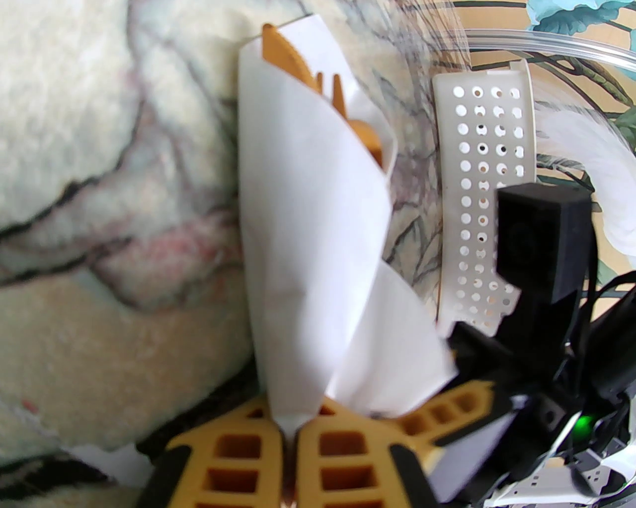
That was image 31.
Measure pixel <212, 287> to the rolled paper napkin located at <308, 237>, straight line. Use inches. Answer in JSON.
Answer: {"estimate_in": 1.0}
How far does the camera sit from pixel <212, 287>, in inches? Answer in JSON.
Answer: {"estimate_in": 3.0}
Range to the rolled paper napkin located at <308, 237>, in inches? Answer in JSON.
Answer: {"estimate_in": 2.7}
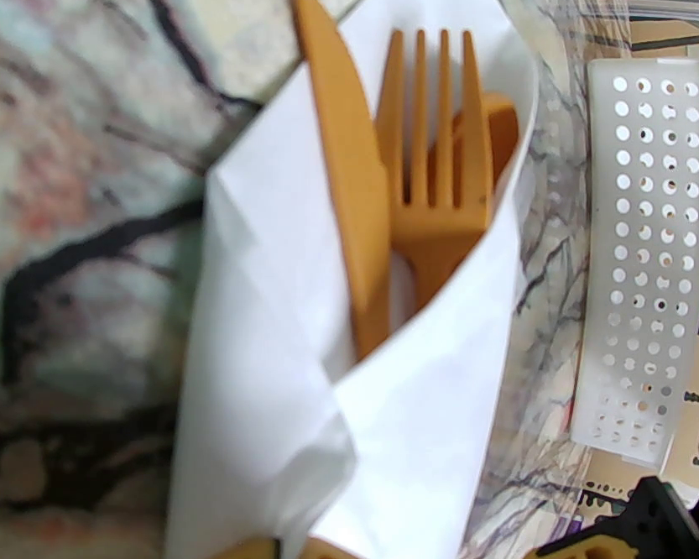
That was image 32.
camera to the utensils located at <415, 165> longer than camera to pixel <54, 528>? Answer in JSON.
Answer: {"estimate": true}
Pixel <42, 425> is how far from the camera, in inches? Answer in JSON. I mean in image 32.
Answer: {"estimate_in": 2.2}
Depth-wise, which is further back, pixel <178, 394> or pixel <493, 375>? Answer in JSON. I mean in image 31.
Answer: {"estimate": "pixel <493, 375>"}
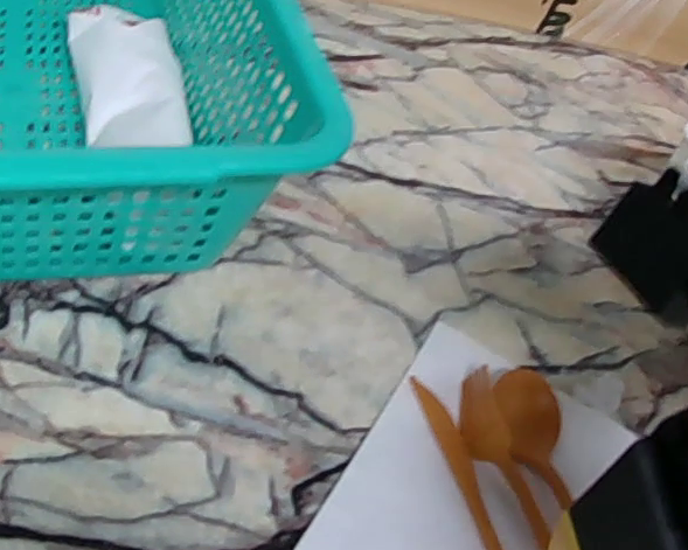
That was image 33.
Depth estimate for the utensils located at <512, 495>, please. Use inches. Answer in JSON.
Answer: {"estimate_in": 13.2}
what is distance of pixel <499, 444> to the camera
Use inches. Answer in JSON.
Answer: {"estimate_in": 13.2}
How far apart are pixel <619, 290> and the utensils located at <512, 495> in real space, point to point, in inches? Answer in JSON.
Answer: {"estimate_in": 6.9}
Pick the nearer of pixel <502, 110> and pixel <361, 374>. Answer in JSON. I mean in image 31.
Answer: {"estimate": "pixel <361, 374>"}
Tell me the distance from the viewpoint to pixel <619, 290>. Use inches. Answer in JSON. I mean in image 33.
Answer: {"estimate_in": 17.9}
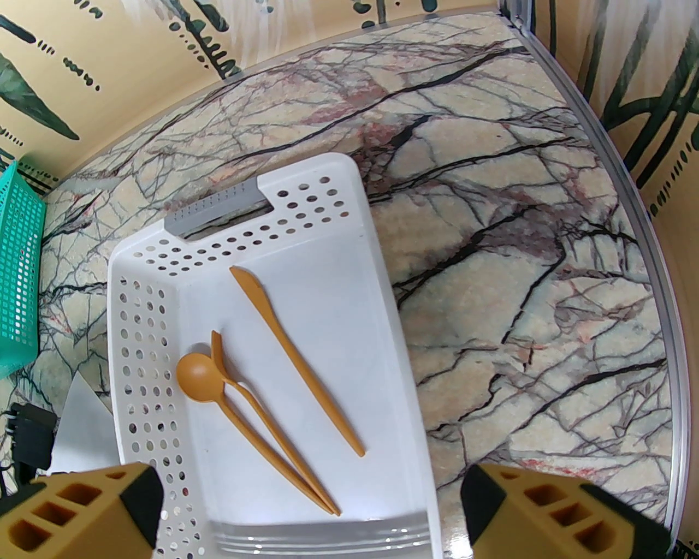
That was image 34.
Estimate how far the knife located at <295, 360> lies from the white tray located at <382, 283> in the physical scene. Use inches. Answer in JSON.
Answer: {"estimate_in": 4.3}
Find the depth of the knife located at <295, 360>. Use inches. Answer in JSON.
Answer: {"estimate_in": 10.8}
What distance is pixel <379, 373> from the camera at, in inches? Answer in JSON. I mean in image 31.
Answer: {"estimate_in": 3.9}
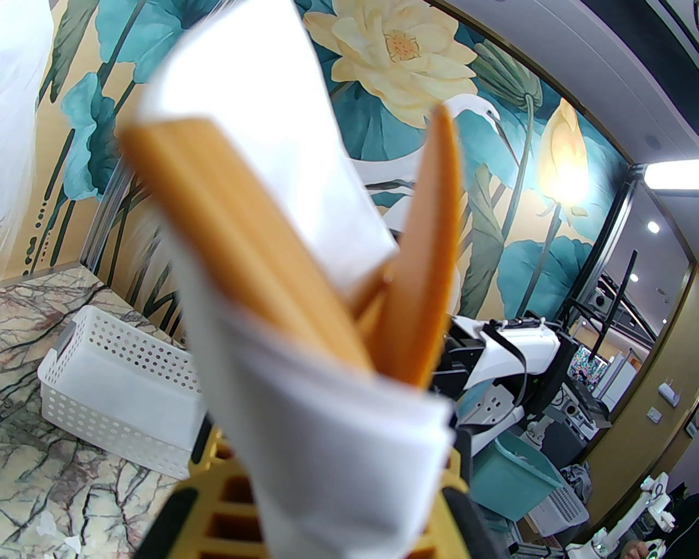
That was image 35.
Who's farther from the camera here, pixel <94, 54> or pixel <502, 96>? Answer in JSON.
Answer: {"estimate": "pixel <502, 96>"}
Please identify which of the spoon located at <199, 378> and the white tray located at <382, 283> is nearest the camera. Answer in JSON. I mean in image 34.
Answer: {"estimate": "white tray"}
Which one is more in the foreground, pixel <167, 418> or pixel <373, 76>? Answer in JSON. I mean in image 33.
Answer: {"estimate": "pixel <167, 418>"}
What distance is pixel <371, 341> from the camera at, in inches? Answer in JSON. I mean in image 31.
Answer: {"estimate_in": 3.9}
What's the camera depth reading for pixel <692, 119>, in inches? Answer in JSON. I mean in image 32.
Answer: {"estimate_in": 10.4}
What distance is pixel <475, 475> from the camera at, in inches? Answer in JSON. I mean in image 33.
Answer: {"estimate_in": 13.2}
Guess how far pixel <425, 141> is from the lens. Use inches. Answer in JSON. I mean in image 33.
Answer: {"estimate_in": 19.6}
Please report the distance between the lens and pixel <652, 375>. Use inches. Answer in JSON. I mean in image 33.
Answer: {"estimate_in": 16.3}
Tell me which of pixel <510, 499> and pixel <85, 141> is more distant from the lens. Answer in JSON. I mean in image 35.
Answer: {"estimate": "pixel <510, 499>"}
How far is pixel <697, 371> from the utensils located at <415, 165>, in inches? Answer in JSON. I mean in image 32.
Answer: {"estimate_in": 27.6}
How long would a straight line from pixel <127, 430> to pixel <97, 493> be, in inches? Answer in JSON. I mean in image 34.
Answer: {"estimate_in": 7.7}
